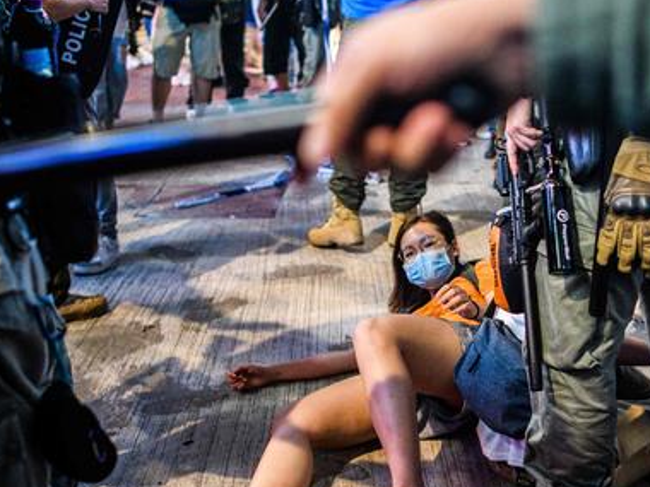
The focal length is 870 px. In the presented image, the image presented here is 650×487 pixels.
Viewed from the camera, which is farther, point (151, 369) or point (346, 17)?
point (346, 17)

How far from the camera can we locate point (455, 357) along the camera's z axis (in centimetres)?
268

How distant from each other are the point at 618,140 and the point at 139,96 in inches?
329

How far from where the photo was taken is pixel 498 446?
2.52m

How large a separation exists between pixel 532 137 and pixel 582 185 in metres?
0.18

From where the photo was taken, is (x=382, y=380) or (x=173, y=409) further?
(x=173, y=409)

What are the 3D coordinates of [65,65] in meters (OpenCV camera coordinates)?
(-1.08, -0.74, 3.69)

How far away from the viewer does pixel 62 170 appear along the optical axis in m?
0.97

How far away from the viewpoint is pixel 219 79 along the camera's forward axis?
7043mm

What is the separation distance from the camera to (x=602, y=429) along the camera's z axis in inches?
81.6

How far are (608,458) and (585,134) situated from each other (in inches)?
31.4

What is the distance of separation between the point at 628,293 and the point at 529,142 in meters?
0.44

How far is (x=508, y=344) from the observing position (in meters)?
2.44

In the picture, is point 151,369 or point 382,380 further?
point 151,369

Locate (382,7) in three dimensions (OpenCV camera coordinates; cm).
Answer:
(31, -129, 474)

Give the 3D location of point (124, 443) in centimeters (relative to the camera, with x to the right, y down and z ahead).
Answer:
(-66, 66, 292)

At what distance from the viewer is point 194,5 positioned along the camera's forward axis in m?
6.20

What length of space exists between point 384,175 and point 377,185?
12.8 inches

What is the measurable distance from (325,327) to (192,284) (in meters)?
0.90

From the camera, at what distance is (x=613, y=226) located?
1.94 meters

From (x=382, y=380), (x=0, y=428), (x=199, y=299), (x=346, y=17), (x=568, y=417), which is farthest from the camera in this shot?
(x=346, y=17)

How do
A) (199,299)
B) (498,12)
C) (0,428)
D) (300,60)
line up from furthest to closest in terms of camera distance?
(300,60)
(199,299)
(0,428)
(498,12)

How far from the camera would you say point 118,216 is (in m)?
5.75
